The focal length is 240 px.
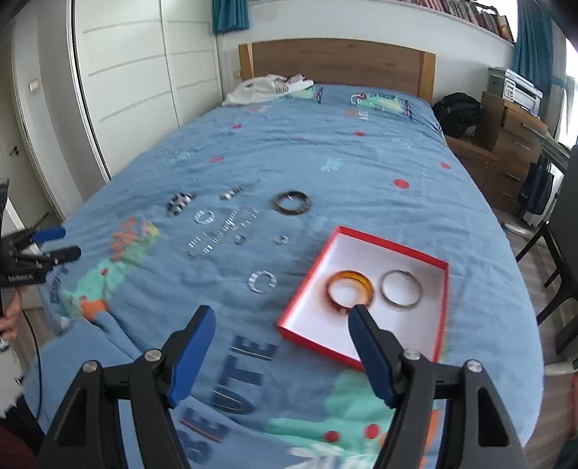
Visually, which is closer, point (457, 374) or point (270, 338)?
point (457, 374)

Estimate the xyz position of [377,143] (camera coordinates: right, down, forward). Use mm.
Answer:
(326, -338, 778)

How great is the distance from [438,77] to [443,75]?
0.185 feet

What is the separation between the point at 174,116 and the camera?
1.422 m

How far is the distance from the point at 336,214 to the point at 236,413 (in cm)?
39.4

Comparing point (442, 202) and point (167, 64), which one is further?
point (167, 64)

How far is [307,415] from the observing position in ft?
0.710

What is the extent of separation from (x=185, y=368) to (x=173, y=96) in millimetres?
1834

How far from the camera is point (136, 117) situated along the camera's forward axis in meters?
1.103

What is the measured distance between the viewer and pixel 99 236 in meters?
0.480

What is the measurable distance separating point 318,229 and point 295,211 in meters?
0.069

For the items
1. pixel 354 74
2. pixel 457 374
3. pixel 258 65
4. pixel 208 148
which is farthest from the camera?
pixel 258 65

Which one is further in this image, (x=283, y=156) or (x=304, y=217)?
(x=283, y=156)

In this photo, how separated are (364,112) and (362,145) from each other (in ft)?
1.742

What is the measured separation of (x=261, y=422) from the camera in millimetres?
215

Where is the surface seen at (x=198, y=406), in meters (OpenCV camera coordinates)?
(-0.107, 0.205, 0.210)

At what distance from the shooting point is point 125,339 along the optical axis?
0.277 metres

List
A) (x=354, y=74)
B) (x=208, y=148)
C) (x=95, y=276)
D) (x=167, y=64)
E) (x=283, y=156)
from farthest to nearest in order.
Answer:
(x=354, y=74) > (x=167, y=64) > (x=208, y=148) > (x=283, y=156) > (x=95, y=276)

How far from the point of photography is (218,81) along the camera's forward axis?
179.2cm

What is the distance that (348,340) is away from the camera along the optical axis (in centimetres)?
28.6

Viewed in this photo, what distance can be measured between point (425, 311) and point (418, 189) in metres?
0.363

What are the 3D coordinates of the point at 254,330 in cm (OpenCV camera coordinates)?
(-4.6, 13.1, 30.1)

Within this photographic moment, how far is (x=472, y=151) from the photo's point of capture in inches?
46.42
